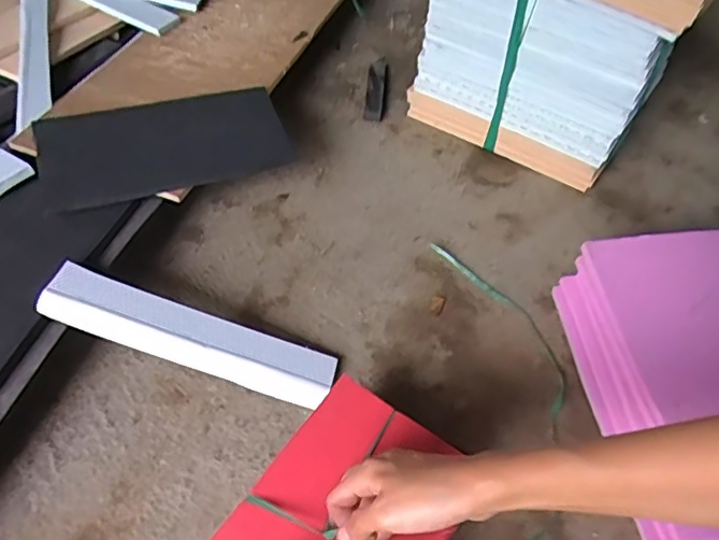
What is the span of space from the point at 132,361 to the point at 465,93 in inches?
21.81

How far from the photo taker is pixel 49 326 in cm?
57.5

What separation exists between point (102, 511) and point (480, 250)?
488 mm

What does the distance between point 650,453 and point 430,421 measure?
0.30 meters

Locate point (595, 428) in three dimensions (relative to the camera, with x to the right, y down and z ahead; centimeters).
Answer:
(23.2, 15.6, 58.9)

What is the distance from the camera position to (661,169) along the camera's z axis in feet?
2.74

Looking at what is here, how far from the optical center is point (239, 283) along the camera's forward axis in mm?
688

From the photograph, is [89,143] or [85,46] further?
[85,46]

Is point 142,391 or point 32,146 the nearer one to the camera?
point 142,391

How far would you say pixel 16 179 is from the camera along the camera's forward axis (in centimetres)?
66.4

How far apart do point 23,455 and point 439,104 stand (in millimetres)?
665

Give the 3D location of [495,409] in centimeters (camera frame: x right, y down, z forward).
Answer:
(13.8, 14.0, 60.5)

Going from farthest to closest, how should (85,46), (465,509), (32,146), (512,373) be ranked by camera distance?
(85,46) → (32,146) → (512,373) → (465,509)

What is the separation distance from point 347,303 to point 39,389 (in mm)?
323

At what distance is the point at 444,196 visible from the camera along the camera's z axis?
78.8 cm

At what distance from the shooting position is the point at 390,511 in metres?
0.37

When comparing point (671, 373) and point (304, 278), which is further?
point (304, 278)

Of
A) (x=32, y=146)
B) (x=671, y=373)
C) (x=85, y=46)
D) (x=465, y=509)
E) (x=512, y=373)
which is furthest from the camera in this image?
(x=85, y=46)

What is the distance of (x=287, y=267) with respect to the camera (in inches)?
27.78

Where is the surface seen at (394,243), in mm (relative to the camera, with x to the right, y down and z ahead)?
(43, -32, 733)

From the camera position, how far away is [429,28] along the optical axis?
0.81 m

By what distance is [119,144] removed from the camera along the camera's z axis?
689mm

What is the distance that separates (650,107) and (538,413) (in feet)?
1.75
